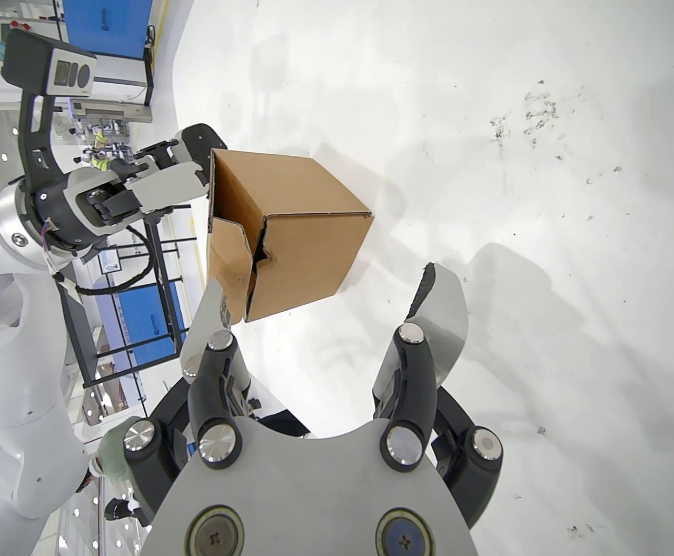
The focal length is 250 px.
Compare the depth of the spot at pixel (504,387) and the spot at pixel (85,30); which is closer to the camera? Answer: The spot at pixel (504,387)
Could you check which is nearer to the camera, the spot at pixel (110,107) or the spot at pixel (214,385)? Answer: The spot at pixel (214,385)
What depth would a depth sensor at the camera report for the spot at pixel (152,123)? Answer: Approximately 3.82 m
